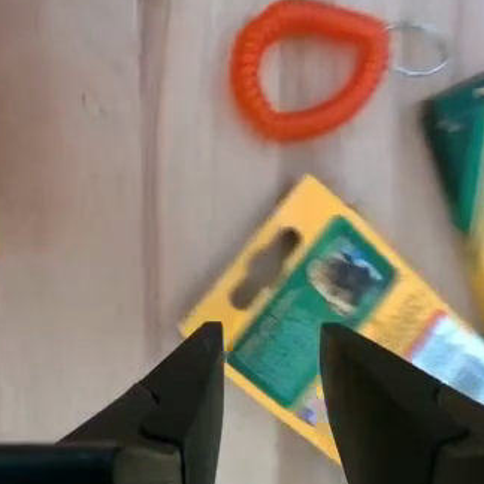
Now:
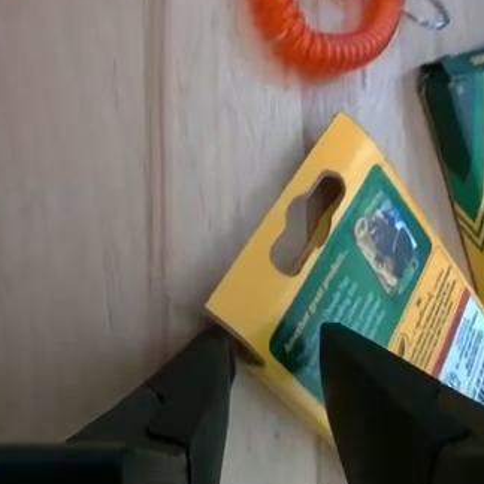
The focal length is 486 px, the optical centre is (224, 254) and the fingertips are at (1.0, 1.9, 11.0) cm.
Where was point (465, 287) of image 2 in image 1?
[438, 308]
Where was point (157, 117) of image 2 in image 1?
[151, 199]
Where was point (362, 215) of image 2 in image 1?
[316, 259]
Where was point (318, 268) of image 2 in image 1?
[269, 303]
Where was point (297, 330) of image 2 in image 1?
[251, 350]
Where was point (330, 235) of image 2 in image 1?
[282, 277]
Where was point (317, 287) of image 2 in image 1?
[269, 317]
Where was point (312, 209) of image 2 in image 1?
[275, 255]
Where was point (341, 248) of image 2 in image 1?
[293, 286]
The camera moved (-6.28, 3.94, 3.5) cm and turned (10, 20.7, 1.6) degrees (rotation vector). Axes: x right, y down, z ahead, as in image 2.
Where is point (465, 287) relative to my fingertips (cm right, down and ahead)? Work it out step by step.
Match in image 1: (438, 308)
Lens distortion: small
Without the rotation = (438, 308) rotated by (-10, -20.7, -1.6) degrees = (256, 385)
Disparity in x = 256 - 465 = -209 px
Pixels from centre = 256 - 224 = 32 px
Depth = (focal length · move right - pixels from centre · move ahead) / disparity = (486 · (-6.28) - 32 · 3.5) / (-209) = (-3052.08 - 112) / (-209) = -3164.08 / (-209) = 15.1 cm
Right of the camera = (x - centre x) · depth / focal length = (465 - 224) · 15.1 / 486 = 7.5 cm
Down from the camera = (y - centre y) · depth / focal length = (287 - 254) · 15.1 / 486 = 1.0 cm
Offset = (right, down, depth) - fingertips = (7.5, 1.0, 15.1) - (1.0, 1.9, 11.0) = (6.5, -0.9, 4.1) cm
Is that point where the fingertips would close? no
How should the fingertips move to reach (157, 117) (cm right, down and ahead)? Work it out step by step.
Match in image 1: (151, 199)
Lens distortion: small
Without the rotation = (151, 199) rotated by (-10, -20.7, -1.6) degrees = (-48, 288)
Disparity in x = -48 - 157 = -205 px
Pixels from centre = -48 - 224 = -272 px
Depth = (focal length · move right - pixels from centre · move ahead) / disparity = (486 · (-6.28) - (-272) · 3.5) / (-205) = (-3052.08 - (-952)) / (-205) = -2100.08 / (-205) = 10.2 cm
Right of the camera = (x - centre x) · depth / focal length = (157 - 224) · 10.2 / 486 = -1.4 cm
Down from the camera = (y - centre y) · depth / focal length = (117 - 254) · 10.2 / 486 = -2.9 cm
Offset = (right, down, depth) - fingertips = (-1.4, -2.9, 10.2) - (1.0, 1.9, 11.0) = (-2.4, -4.8, -0.8) cm
Is that point where the fingertips would close? no
